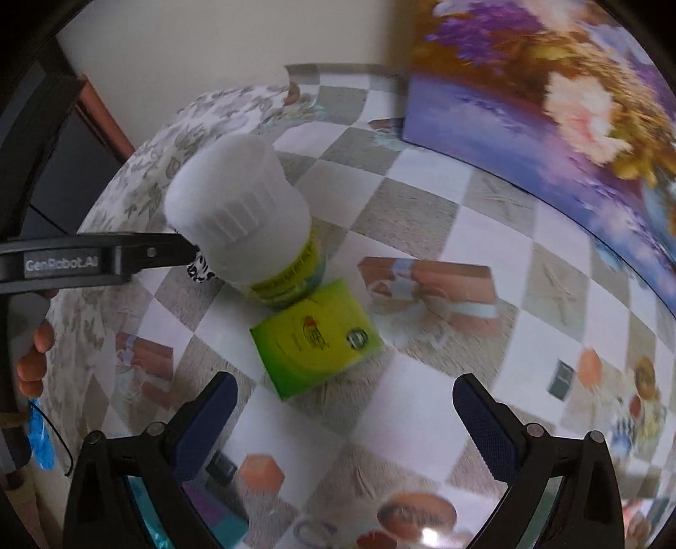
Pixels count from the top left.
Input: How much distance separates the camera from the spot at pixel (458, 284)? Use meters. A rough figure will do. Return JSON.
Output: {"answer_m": 0.16}
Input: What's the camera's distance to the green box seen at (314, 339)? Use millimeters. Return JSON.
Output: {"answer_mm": 136}
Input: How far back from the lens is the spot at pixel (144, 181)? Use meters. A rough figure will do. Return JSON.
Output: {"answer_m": 0.27}
